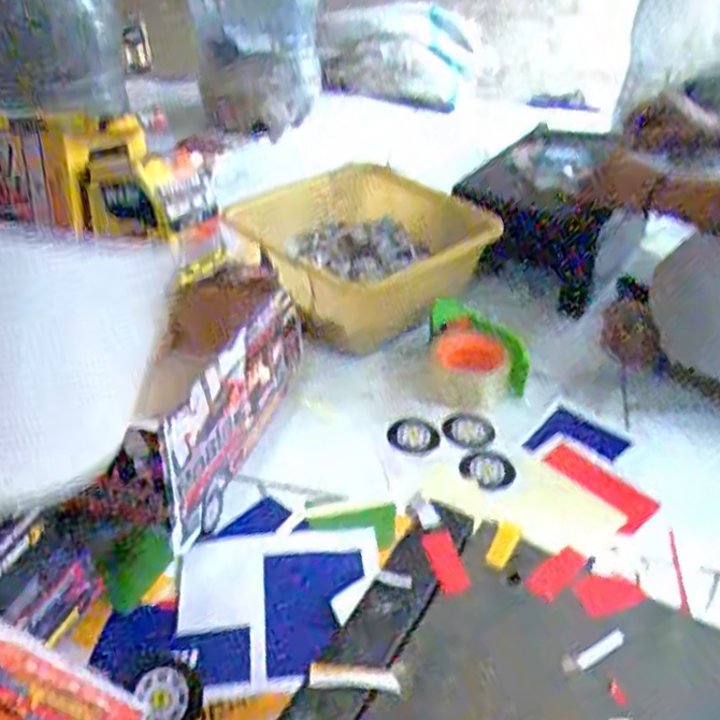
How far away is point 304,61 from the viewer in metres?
1.334

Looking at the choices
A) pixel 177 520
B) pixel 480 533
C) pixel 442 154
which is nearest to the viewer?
pixel 480 533

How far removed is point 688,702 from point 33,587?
439 mm

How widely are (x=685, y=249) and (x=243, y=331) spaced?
18.06 inches

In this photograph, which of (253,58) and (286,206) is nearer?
(286,206)

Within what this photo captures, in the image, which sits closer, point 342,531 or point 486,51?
point 342,531

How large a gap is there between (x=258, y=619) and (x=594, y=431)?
411 millimetres

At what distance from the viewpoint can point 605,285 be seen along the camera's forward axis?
0.990 m

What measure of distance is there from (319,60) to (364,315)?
2.400 ft

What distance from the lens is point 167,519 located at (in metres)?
0.587

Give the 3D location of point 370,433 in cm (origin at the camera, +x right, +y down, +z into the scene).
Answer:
(1.1, 7.7, 79.3)

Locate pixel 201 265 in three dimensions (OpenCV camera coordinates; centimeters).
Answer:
(-14.1, -8.3, 67.2)

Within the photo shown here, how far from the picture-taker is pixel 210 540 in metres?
0.691

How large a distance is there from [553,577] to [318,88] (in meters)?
1.196

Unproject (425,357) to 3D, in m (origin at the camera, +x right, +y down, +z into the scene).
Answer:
(0.074, -0.003, 0.864)

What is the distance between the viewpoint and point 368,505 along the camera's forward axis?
72.6 centimetres

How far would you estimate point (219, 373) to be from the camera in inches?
24.12

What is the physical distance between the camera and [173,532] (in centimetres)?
59.3

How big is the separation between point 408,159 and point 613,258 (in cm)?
74.8

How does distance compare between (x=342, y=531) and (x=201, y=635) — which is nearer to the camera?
(x=201, y=635)

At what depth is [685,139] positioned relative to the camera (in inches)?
39.27

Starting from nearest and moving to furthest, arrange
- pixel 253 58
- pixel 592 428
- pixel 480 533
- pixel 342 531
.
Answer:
1. pixel 480 533
2. pixel 342 531
3. pixel 592 428
4. pixel 253 58

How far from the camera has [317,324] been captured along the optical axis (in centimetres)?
88.4
